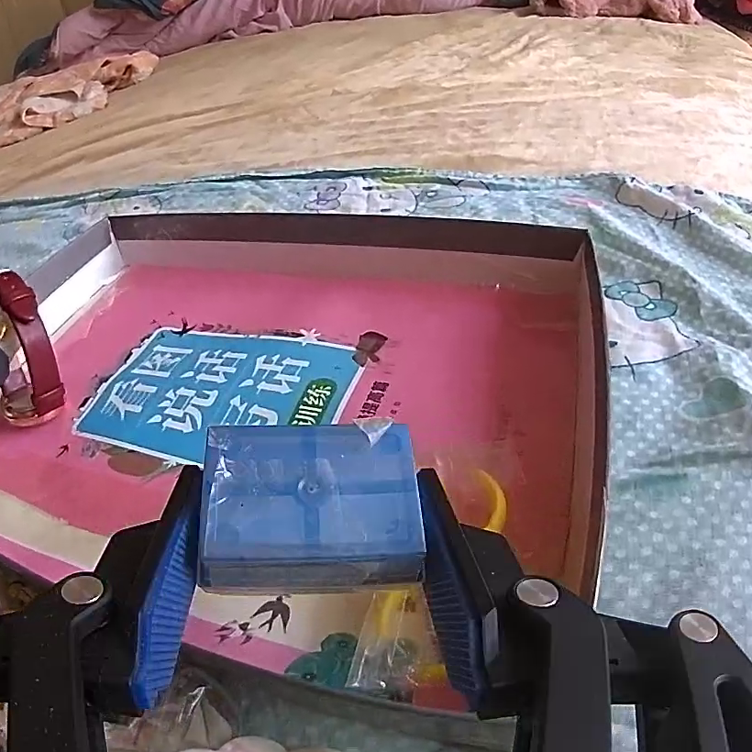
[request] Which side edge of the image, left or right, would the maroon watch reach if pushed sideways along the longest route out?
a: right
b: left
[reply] a
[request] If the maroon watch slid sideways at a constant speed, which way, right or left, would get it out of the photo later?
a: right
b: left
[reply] a
